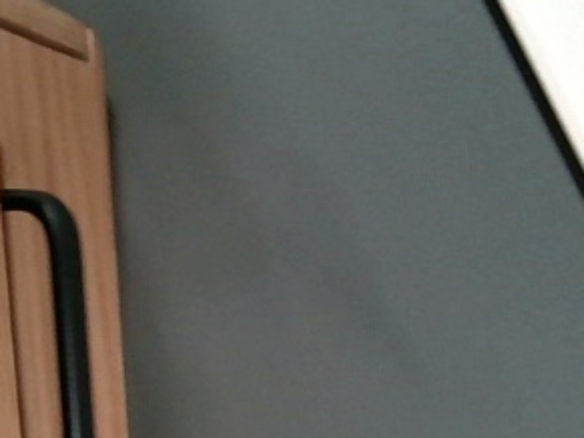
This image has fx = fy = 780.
camera-to-spot at (484, 258) distance = 34.6 cm
straight-line distance the spot at (273, 320) to the spot at (544, 264) = 11.8 cm
the spot at (408, 179)–the spot at (169, 177) distance = 10.9 cm
